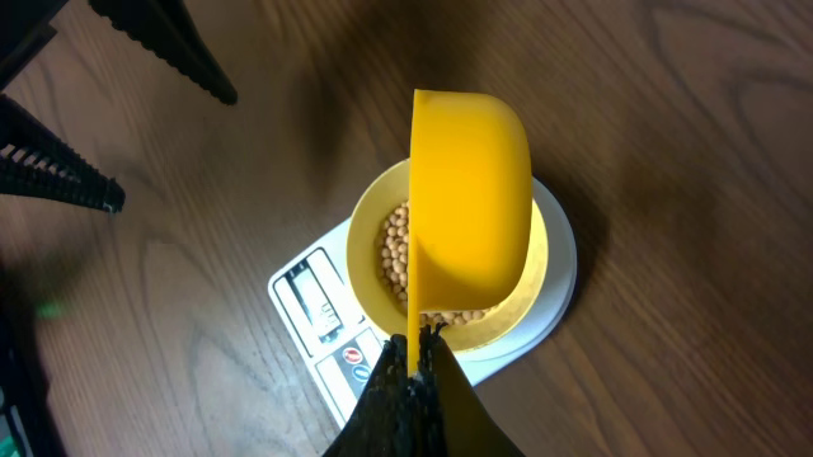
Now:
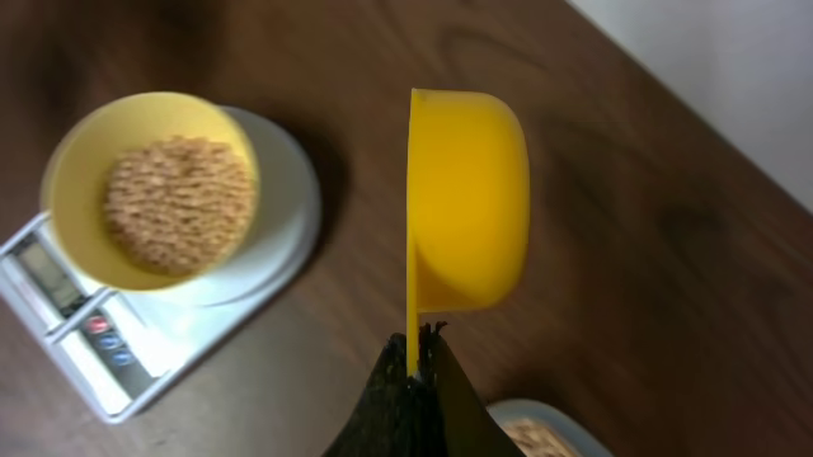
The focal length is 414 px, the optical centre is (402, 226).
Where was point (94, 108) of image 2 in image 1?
[356, 147]
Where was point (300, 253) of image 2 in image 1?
[556, 318]
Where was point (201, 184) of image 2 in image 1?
hidden
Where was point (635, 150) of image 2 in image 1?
out of view
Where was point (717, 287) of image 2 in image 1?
out of view
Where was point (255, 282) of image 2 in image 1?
[511, 345]
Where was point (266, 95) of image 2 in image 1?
hidden
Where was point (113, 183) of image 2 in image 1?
[389, 229]
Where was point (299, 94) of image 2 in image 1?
[553, 141]
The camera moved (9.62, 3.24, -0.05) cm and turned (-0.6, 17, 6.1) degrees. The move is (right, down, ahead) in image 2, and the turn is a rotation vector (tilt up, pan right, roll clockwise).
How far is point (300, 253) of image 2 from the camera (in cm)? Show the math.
In image 1: (556, 318)
Lens distortion: small
Without the rotation = (556, 318) rotated by (0.6, -17, -6.1) degrees = (435, 298)
Shift in x = 435 - 300 = 135 px
Pixels from centre = 435 - 402 = 33 px
Depth = (focal length * move right - pixels from centre * move ahead) / shift = (414 * 9.62 - 33 * (-0.05)) / 135 = (3982.68 - (-1.65)) / 135 = 3984.33 / 135 = 29.5 cm
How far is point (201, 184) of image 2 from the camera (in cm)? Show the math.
In image 1: hidden, so can't triangulate
Estimated depth ≈ 27.1 cm
